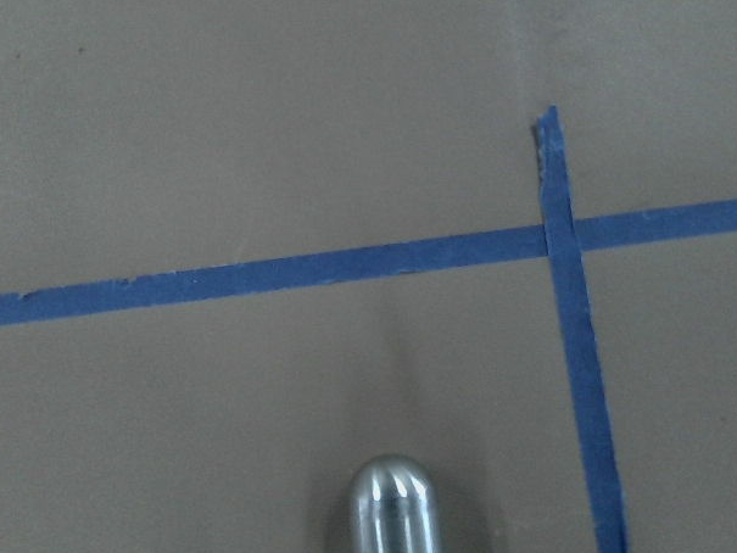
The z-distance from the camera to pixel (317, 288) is 17.4 centimetres.
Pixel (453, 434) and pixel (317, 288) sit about 6.0 centimetres from each other.
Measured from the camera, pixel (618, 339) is 17.0 centimetres away.
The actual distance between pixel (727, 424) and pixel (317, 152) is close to 14.7 centimetres.
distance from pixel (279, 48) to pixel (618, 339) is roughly 13.9 centimetres
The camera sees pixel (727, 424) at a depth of 16.7 centimetres.
